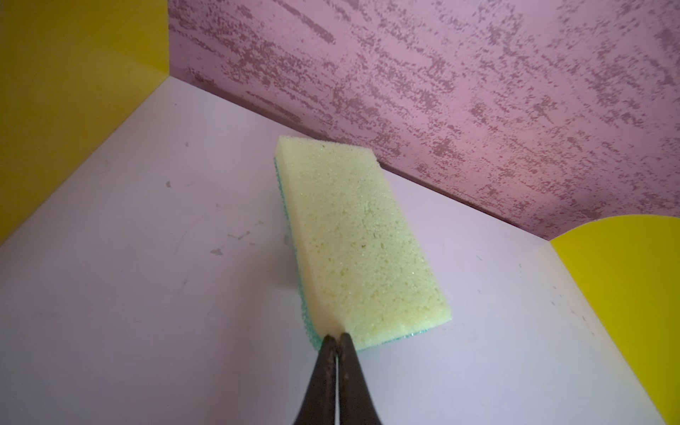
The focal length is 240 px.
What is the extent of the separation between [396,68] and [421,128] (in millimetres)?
72

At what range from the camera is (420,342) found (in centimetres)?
15.1

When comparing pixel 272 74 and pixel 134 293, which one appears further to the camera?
pixel 272 74

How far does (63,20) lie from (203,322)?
0.400 feet

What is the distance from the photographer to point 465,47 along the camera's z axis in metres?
0.220

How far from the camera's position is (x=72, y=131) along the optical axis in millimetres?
107

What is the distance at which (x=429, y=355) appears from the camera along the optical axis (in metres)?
0.148

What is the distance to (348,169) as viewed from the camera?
0.149 m

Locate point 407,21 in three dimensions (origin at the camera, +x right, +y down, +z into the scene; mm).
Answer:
(61, -155, 209)

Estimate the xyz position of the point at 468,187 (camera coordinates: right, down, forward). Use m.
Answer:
(0.186, -0.031, 0.339)

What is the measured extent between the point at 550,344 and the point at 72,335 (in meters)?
0.319

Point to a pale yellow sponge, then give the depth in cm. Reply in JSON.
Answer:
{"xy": [353, 236], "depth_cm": 12.1}

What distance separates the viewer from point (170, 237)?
0.389 feet

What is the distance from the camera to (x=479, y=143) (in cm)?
28.8

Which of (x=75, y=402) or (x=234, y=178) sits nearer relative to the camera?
(x=75, y=402)

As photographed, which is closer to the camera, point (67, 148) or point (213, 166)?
point (67, 148)

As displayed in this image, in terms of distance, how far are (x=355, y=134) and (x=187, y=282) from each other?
234 millimetres

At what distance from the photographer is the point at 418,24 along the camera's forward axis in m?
0.210
